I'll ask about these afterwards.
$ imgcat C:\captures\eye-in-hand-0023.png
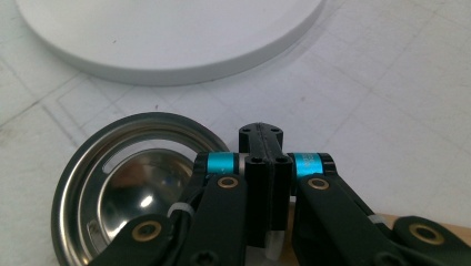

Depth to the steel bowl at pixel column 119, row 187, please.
84 mm
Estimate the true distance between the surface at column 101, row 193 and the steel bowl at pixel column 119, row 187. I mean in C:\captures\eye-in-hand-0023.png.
6 mm
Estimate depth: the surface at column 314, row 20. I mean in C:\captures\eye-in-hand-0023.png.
146 mm
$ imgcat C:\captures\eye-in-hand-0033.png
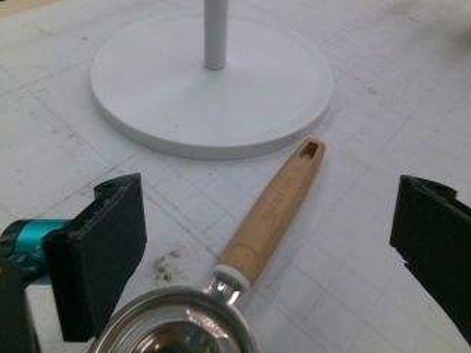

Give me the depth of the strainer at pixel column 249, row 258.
155 mm
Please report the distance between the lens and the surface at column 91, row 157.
215 mm
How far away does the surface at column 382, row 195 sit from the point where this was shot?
211 mm
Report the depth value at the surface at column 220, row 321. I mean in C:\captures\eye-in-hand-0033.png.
146 mm
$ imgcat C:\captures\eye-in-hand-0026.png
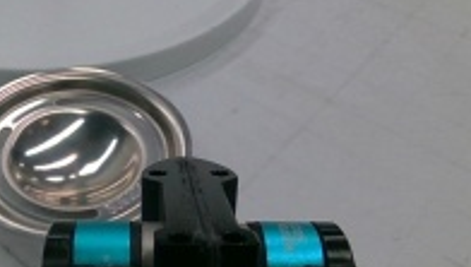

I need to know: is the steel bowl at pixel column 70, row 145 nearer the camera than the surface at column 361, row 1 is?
yep
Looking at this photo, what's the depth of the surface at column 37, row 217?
140 mm
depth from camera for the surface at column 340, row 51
233 mm
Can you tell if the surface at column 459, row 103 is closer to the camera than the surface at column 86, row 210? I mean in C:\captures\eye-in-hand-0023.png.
nope
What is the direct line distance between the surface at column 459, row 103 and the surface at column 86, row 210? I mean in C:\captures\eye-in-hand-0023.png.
175 mm
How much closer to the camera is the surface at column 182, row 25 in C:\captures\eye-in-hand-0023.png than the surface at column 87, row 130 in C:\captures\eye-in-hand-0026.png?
36 mm
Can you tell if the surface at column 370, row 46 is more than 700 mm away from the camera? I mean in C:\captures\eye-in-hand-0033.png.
nope
